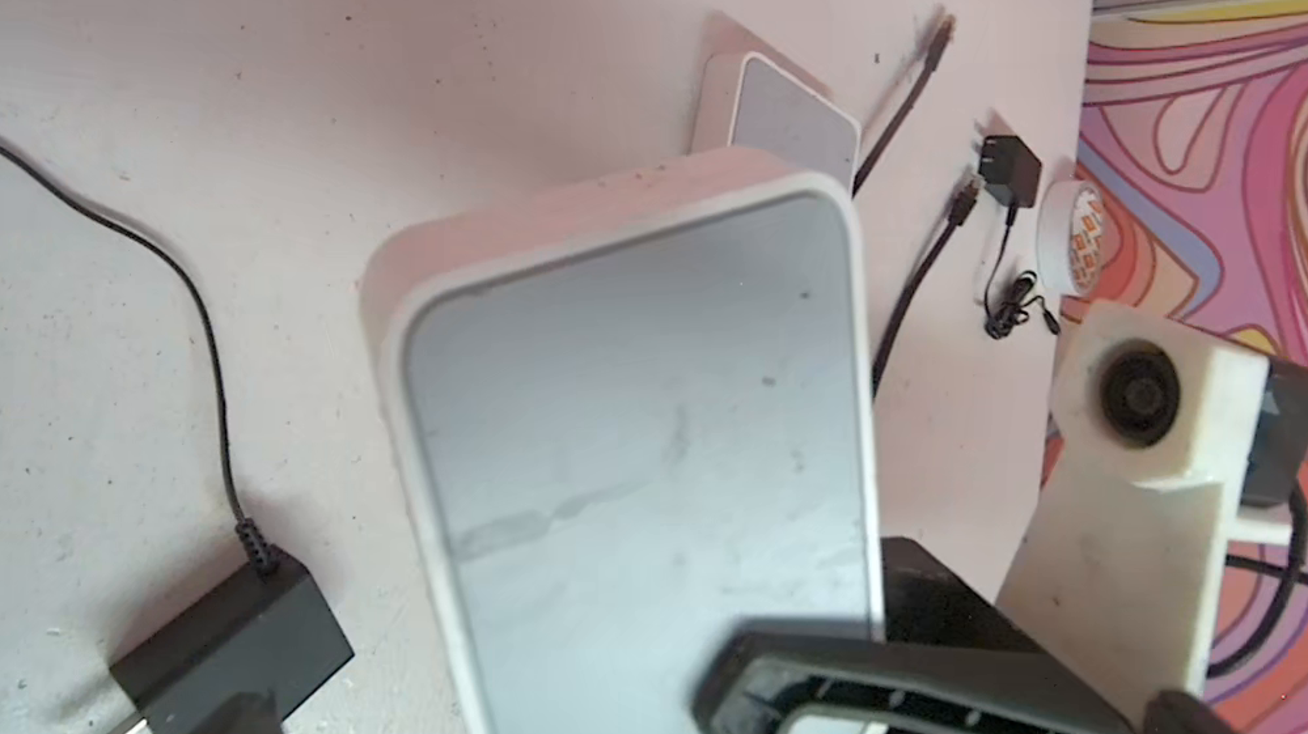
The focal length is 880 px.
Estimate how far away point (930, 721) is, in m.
0.149
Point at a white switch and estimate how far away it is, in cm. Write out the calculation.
Location: (640, 469)
Opposite edges: (429, 587), (876, 469)
Span in the image = sqrt((876 - 429)^2 + (587 - 469)^2) = 462 px
Actual span: about 7.0 cm
Depth = focal length * actual span / span in the image = 880 * 7.0 / 462 = 13.3 cm
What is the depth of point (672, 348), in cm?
12.1
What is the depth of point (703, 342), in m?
0.123
